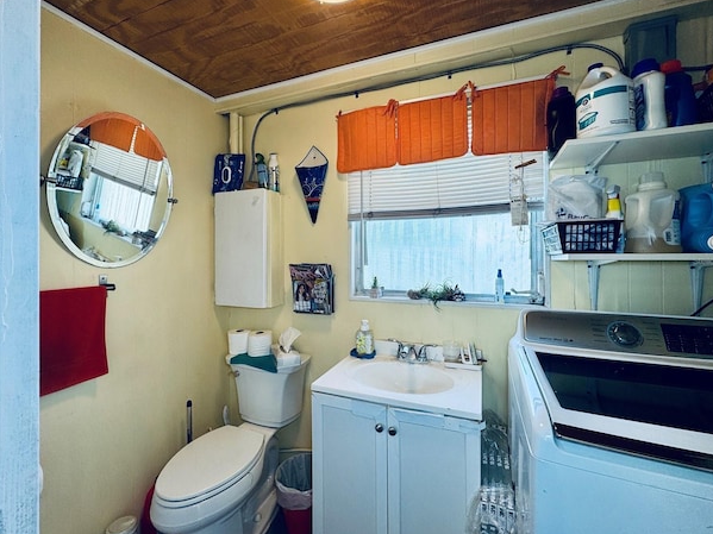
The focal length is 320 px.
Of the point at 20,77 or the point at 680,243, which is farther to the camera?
the point at 680,243

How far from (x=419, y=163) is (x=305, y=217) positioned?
74 centimetres

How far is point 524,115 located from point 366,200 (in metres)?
0.86

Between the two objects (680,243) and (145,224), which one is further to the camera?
(145,224)

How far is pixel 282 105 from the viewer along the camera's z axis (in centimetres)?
195

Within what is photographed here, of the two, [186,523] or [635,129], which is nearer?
[635,129]

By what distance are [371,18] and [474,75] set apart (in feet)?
1.90

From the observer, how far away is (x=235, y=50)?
5.05ft

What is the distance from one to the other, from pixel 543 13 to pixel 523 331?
1322mm

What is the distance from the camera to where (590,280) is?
137 cm

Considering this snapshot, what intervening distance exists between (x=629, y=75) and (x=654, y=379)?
3.91 feet

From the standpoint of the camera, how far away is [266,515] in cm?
170

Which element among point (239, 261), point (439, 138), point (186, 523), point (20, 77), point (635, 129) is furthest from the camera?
point (239, 261)

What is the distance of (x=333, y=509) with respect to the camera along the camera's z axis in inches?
52.8

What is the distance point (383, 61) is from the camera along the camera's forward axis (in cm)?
160

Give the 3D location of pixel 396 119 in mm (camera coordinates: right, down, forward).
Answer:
(217, -791, 1680)

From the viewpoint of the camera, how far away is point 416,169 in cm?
172

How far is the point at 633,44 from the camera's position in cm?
124

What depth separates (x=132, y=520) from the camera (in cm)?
150

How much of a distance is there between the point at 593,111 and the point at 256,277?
1.69 meters

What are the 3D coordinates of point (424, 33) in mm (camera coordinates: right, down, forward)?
(312, -1071, 1432)

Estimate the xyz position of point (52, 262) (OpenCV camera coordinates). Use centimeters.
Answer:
(-124, -2, 130)

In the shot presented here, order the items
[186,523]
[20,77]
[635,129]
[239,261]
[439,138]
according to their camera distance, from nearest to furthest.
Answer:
[20,77] < [635,129] < [186,523] < [439,138] < [239,261]
